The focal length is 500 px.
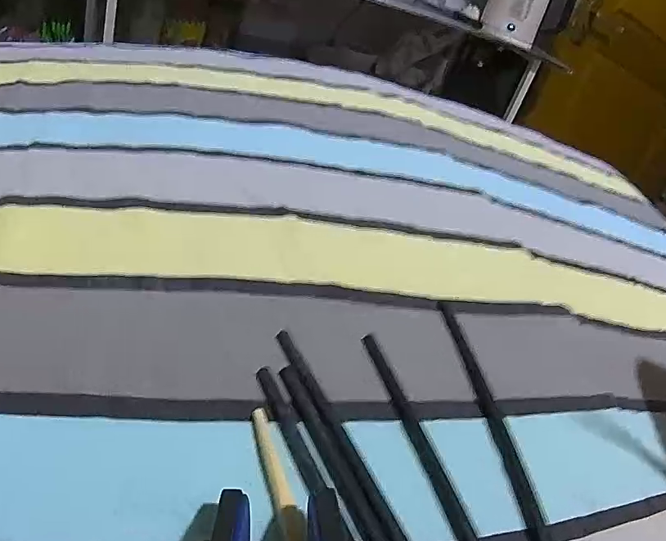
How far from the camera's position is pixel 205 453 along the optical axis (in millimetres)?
129

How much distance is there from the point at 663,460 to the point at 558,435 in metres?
0.073

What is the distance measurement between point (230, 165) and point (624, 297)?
0.828ft

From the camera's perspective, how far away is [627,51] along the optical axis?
4.181 ft

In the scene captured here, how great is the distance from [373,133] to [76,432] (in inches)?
10.85

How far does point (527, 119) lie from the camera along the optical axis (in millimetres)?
1387

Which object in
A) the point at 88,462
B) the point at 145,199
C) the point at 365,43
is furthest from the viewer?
the point at 365,43

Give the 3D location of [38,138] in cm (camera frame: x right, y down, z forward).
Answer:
(-15.2, -7.8, 23.0)

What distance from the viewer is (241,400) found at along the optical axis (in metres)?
0.147

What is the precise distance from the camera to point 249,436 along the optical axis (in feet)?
0.452

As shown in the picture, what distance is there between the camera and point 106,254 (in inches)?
6.97

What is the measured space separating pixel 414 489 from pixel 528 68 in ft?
4.301

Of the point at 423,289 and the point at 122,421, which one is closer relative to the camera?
the point at 122,421

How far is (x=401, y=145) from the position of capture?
1.105ft

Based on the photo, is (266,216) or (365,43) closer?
(266,216)

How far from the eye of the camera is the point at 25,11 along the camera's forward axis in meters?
0.827

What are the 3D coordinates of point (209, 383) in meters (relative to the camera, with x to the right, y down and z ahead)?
(-0.038, 0.034, 0.147)

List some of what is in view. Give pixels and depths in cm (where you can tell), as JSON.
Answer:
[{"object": "yellow door", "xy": [658, 24]}, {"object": "striped tablecloth", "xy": [44, 261], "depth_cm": 16.5}]
